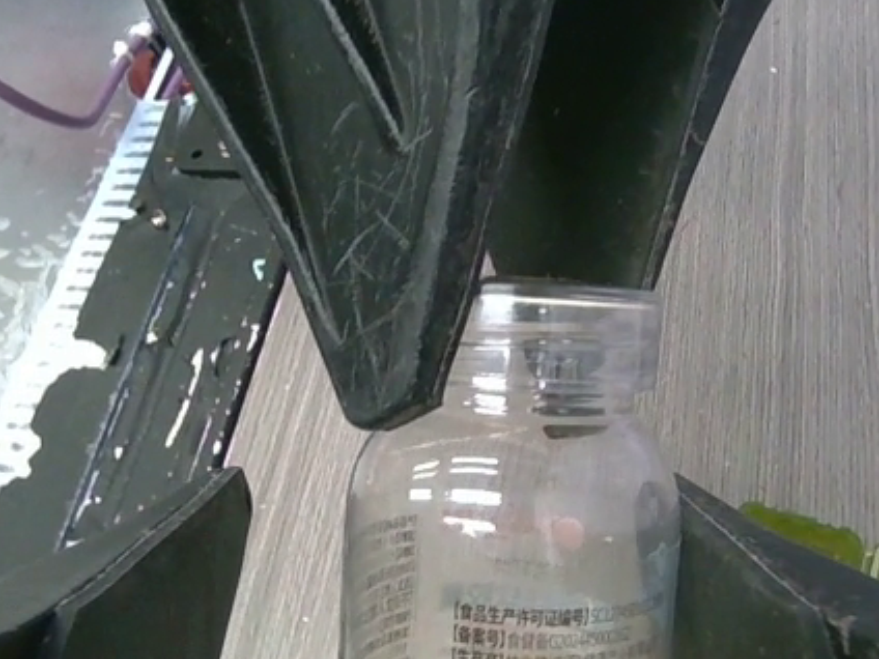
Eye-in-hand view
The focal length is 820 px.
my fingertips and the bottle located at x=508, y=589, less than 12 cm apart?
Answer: Yes
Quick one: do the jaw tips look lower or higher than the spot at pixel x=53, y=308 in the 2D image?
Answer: Lower
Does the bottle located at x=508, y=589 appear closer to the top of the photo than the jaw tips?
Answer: No
